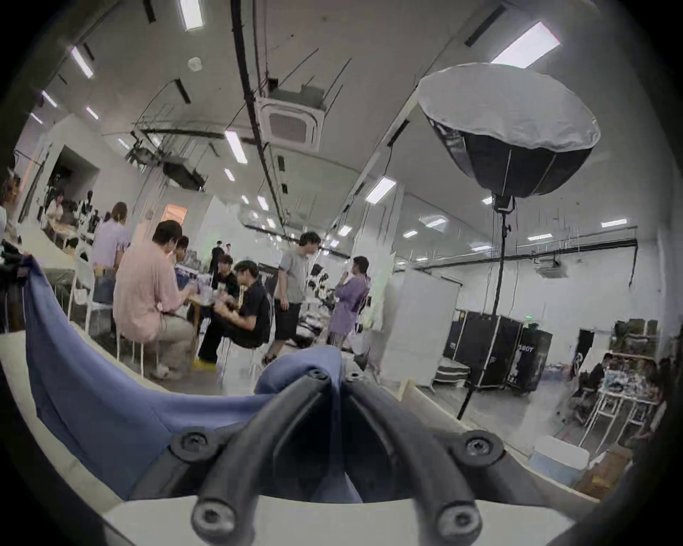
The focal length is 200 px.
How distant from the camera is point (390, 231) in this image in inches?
233.36

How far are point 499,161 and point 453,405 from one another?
9.972 feet

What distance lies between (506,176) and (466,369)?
3.718 metres

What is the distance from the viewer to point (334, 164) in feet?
19.112

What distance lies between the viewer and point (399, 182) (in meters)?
5.939

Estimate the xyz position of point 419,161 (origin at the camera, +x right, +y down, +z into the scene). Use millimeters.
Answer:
(2093, -2986, 4623)

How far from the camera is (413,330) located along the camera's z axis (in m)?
2.836

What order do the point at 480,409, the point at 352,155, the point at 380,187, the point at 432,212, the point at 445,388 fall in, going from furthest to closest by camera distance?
the point at 432,212, the point at 352,155, the point at 380,187, the point at 445,388, the point at 480,409

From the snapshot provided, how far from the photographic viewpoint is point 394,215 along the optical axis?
234.93 inches

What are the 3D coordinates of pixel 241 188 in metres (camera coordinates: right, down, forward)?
(-3.879, -3.300, 6.798)

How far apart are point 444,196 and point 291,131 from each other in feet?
16.968

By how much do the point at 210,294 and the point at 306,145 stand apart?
267.0cm

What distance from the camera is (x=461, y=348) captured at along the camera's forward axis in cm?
352.4

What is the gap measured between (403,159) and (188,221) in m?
6.783

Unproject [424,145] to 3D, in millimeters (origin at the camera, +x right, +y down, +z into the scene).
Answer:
(2007, -3082, 4008)

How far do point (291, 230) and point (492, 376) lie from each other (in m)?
8.130

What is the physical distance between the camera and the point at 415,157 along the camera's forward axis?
14.878 ft

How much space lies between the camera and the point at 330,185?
6.702 meters

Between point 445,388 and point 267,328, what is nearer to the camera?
point 267,328

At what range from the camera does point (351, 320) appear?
2323 millimetres

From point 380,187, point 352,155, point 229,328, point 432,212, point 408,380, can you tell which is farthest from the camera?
point 432,212

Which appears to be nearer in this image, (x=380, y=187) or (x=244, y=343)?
(x=244, y=343)

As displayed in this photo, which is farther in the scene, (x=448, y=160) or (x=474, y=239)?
(x=474, y=239)
